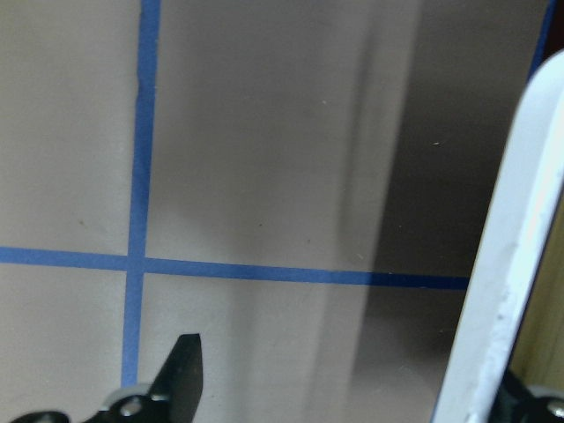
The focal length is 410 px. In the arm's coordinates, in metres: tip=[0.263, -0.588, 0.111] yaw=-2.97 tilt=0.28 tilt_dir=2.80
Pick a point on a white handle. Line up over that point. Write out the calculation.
White handle: pixel (502, 265)
Going straight down, the gripper lands at: (268, 213)
Offset right in the image ≈ 0.040 m
Offset up in the image ≈ 0.036 m, after correcting for the viewing angle (in raw pixels, the point is below the landing spot)
Image right, in the arm's axes = (cos(yaw), sin(yaw)) = (cos(-2.97), sin(-2.97)) = (-0.985, -0.171)
Image up, in the arm's axes = (-sin(yaw), cos(yaw)) = (0.171, -0.985)
Move = offset right × image right + offset up × image up = 0.040 × (-0.985, -0.171) + 0.036 × (0.171, -0.985) = (-0.033, -0.042) m
New position = tip + move = (0.263, -0.588) + (-0.033, -0.042) = (0.230, -0.630) m
Distance to move = √((-0.033)² + (-0.042)²) = 0.053 m
Already lined up (within 0.02 m)? 0.053 ≥ 0.02, so no
